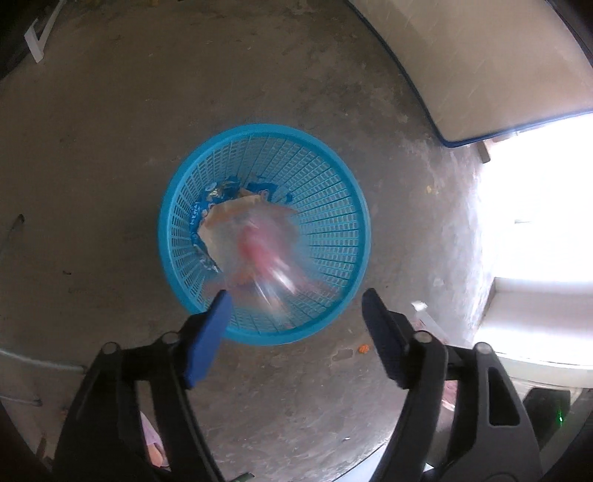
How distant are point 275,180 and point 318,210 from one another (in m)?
0.088

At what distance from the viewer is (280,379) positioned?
46.6 cm

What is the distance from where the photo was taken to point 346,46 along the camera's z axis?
591mm

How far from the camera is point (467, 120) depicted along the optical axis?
0.638 m

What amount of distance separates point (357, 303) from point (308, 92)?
1.851 feet

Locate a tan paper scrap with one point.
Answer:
(230, 211)

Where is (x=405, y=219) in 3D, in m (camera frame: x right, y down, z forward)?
(0.331, -0.053, 0.643)

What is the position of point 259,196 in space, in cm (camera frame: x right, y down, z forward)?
(-6.1, -6.5, 36.7)

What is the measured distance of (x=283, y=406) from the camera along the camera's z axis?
18.31 inches

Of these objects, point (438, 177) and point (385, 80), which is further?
point (438, 177)

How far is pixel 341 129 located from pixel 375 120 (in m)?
0.156

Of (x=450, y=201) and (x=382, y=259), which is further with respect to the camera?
(x=450, y=201)

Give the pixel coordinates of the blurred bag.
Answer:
(259, 252)

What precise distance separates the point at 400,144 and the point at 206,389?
0.877 metres

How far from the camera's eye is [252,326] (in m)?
0.251

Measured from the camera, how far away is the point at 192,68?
0.390m

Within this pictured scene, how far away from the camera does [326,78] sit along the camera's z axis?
1.781 ft

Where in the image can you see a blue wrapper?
(208, 200)

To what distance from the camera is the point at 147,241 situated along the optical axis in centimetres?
36.4

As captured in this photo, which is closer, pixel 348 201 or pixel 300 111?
pixel 348 201
